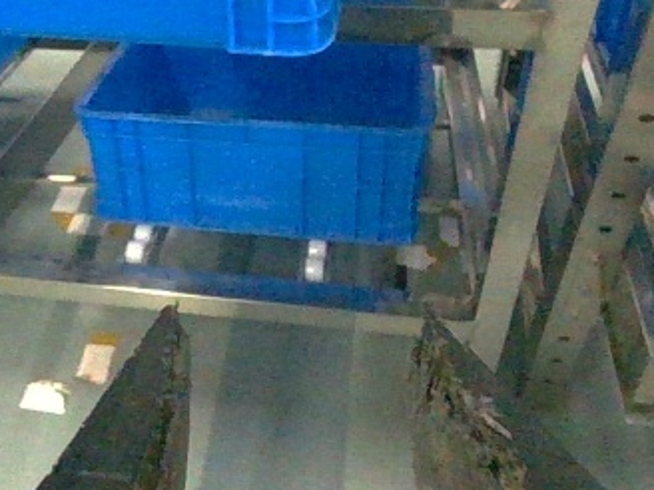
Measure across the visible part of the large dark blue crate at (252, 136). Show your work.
Real span: about 41.4 cm
Endpoints: (83, 127), (427, 147)
Span in the image = sqrt((427 - 83)^2 + (147 - 127)^2) = 345 px
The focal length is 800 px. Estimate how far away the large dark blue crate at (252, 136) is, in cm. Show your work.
Distance = focal length * real span / span in the image = 800 * 41.4 / 345 = 96.0 cm
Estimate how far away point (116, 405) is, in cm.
8.0
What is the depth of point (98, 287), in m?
1.00
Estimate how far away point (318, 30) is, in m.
0.55
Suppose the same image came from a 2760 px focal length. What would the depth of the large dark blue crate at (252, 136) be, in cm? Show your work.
Distance = focal length * real span / span in the image = 2760 * 41.4 / 345 = 331.2 cm
